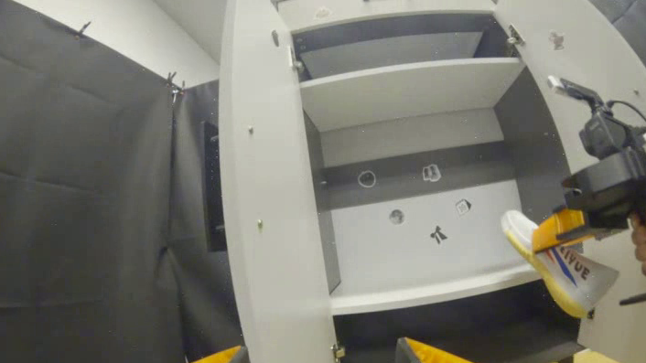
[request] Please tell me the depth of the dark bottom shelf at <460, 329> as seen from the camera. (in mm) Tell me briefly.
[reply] From the lens, the dark bottom shelf at <460, 329> is about 570 millimetres away.
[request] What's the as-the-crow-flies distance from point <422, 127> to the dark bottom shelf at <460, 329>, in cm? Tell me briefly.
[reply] The Euclidean distance from point <422, 127> to the dark bottom shelf at <460, 329> measures 58.9 centimetres.
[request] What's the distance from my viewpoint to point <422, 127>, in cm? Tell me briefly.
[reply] In camera coordinates, point <422, 127> has a depth of 72.2 centimetres.
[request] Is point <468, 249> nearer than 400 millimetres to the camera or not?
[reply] No.
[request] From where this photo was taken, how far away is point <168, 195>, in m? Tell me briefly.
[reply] Point <168, 195> sits 1.001 metres from the camera.
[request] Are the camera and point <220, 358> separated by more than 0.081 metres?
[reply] Yes.
